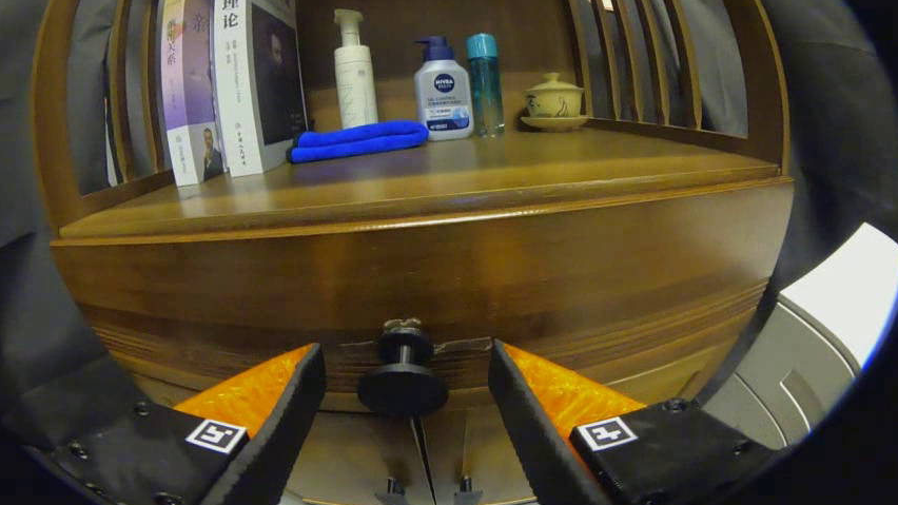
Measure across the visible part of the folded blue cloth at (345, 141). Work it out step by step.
Physical size ≈ 13.3 cm
Edges: (293, 149), (427, 131)
Size in pixels = √((427 − 293)² + (149 − 131)²) = 135 px
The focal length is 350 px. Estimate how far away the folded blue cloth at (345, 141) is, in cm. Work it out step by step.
Distance = focal length × physical size / size in pixels = 350 × 13.3 / 135 = 34.5 cm
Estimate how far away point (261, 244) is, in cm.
15.0
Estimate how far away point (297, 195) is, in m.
0.184
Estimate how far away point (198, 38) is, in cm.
26.0
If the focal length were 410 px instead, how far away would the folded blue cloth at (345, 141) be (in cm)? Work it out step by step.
Distance = focal length × physical size / size in pixels = 410 × 13.3 / 135 = 40.4 cm
